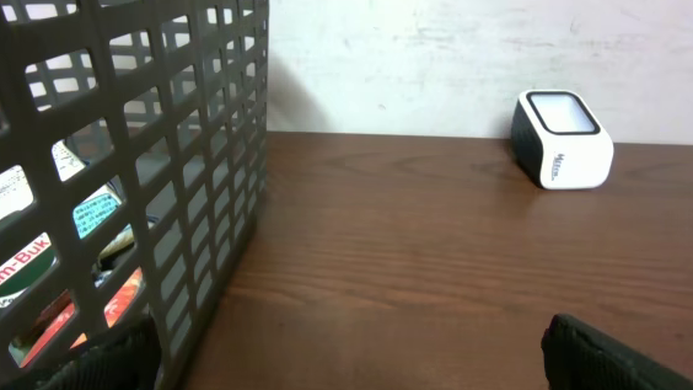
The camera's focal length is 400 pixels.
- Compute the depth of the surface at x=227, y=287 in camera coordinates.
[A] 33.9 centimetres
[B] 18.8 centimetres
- A
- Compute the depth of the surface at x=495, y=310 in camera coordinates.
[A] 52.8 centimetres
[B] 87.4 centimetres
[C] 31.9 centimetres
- C
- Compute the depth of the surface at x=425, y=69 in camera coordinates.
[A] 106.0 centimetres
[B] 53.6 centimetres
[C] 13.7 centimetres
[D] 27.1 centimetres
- B
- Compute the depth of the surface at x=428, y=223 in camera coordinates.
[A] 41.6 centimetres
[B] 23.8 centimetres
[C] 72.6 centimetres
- A
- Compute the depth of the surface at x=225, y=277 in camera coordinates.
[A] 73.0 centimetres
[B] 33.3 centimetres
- B
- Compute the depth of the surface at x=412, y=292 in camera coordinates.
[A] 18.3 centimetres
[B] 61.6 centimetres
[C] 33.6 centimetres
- C
